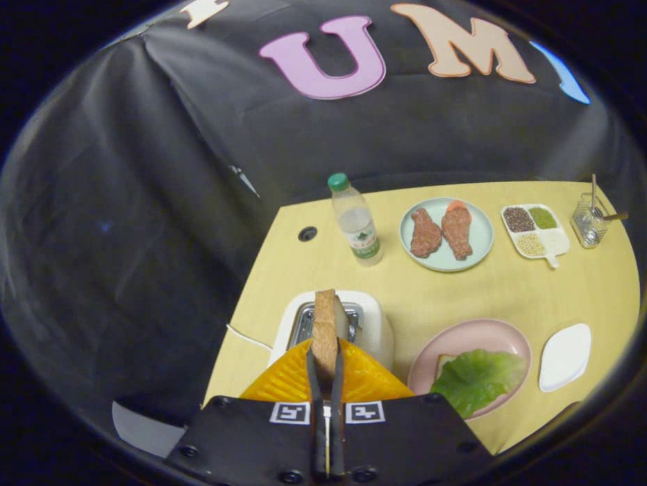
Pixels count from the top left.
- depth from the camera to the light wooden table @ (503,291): 32.1 cm
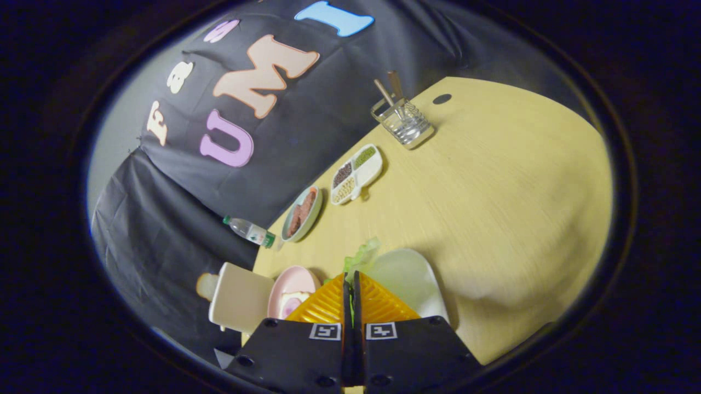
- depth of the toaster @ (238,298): 31.6 cm
